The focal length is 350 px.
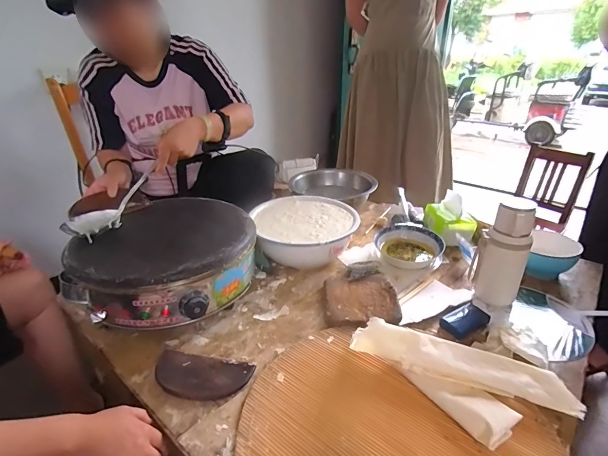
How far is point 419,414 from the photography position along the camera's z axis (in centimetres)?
50.2

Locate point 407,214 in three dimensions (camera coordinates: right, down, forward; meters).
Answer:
(0.321, -0.043, 1.074)

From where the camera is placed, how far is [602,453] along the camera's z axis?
92.1 centimetres

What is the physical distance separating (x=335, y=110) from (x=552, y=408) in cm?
195.6

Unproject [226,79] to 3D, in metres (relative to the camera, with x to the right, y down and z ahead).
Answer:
(-0.225, -0.431, 1.004)

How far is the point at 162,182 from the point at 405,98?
103.6cm

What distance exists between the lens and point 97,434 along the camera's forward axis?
434 mm

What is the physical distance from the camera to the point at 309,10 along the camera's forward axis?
1855 mm

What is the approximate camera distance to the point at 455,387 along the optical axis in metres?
0.526

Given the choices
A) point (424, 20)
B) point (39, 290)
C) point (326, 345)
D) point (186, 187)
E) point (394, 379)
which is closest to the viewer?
point (394, 379)

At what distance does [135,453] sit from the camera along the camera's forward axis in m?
0.448

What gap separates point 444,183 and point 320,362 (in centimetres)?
122.7

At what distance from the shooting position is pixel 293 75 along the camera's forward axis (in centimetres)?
203.9

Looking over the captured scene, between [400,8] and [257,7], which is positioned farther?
[257,7]

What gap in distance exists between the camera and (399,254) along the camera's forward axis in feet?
2.914

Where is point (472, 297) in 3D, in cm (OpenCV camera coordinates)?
(37.4, 15.4, 77.0)

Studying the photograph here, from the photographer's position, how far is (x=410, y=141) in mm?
1525

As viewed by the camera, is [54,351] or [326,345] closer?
[326,345]

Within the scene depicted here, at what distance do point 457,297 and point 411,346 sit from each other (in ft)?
0.916

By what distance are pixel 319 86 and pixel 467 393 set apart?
1935mm

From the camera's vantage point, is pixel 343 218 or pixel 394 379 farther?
pixel 343 218

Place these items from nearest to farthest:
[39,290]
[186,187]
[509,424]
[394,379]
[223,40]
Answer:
[509,424], [394,379], [39,290], [186,187], [223,40]

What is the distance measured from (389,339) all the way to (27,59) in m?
1.331
